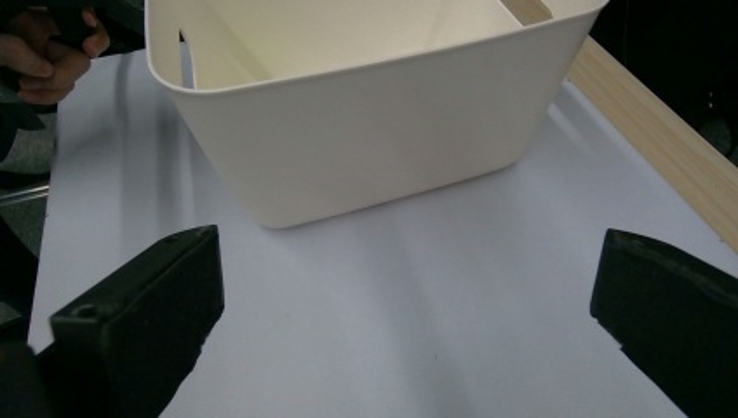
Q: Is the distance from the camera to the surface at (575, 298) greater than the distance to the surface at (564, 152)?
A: nope
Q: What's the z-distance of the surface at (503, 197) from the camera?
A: 31.6 cm
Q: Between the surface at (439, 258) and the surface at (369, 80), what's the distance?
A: 15.1 cm
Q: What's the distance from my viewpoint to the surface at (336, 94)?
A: 19.0 cm
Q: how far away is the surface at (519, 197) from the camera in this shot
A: 31.6 cm
